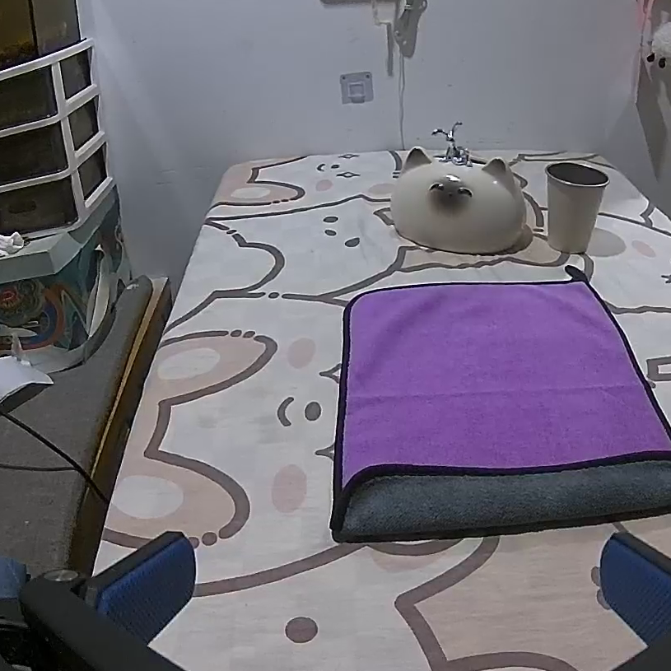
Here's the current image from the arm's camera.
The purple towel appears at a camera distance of 57.4 cm.
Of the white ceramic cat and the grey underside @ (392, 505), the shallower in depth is the grey underside.
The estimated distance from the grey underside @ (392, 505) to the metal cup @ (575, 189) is 48.1 cm.
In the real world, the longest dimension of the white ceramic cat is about 17.4 cm.
